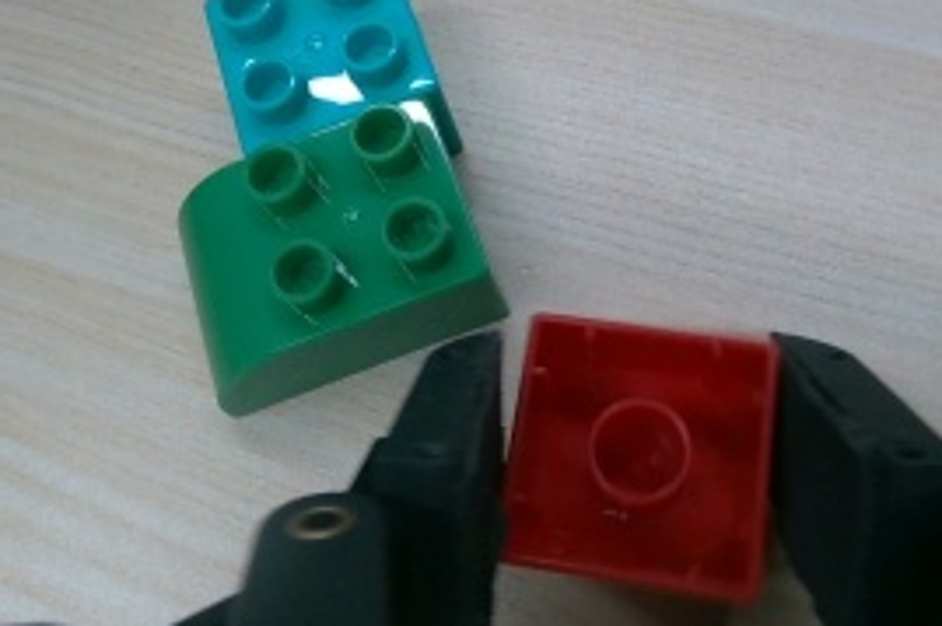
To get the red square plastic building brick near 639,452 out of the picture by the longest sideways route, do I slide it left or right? Left
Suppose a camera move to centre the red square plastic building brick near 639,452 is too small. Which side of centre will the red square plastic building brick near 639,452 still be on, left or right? Right
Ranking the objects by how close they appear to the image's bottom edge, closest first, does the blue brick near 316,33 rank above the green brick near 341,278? No
